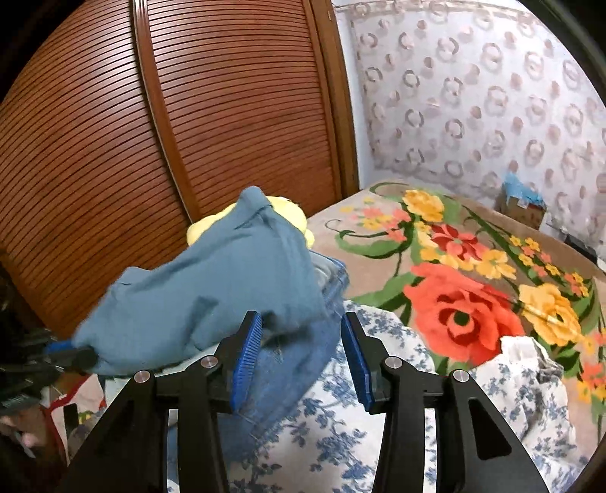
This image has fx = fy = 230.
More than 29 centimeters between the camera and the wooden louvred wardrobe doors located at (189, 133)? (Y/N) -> Y.
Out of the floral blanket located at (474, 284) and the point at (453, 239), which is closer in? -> The floral blanket located at (474, 284).
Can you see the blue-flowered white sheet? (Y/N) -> Y.
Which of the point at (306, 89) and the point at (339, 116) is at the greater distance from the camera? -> The point at (339, 116).
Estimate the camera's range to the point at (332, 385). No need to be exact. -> 18 centimeters.
